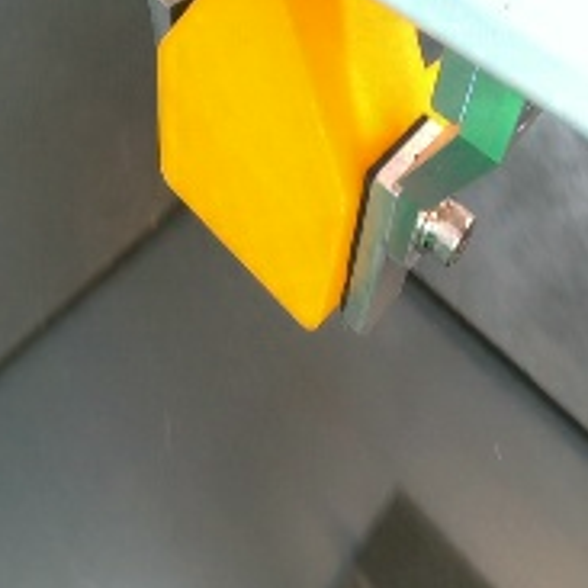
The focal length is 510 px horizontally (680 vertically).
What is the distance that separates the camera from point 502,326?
1.113ft

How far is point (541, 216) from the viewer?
0.332 m

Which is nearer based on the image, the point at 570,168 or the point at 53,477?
the point at 53,477

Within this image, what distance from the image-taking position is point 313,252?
0.418ft

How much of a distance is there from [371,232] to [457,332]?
0.832 ft

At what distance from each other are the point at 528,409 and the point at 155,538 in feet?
0.784

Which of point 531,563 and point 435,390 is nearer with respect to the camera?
point 531,563

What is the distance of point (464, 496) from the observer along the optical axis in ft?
0.992

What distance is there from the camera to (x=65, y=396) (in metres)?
0.289

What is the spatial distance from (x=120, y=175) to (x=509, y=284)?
10.21 inches

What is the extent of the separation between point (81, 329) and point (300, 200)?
23.3cm

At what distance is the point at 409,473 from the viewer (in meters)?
0.303

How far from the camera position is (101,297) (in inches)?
12.67

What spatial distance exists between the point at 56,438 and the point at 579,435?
1.054 feet

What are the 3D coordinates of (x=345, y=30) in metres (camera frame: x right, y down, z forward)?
(0.012, -0.047, 0.121)

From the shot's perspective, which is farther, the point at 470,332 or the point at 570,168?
the point at 470,332

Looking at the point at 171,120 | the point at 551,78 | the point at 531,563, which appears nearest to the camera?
the point at 551,78

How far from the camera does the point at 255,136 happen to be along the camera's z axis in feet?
0.413

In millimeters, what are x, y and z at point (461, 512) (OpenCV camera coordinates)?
(96, 95, 298)

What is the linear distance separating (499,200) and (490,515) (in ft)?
0.487

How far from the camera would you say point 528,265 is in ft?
1.097

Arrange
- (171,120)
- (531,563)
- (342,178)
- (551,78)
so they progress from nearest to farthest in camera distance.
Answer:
(551,78), (342,178), (171,120), (531,563)

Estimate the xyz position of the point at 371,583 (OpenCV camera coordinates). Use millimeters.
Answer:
(40, 113, 265)
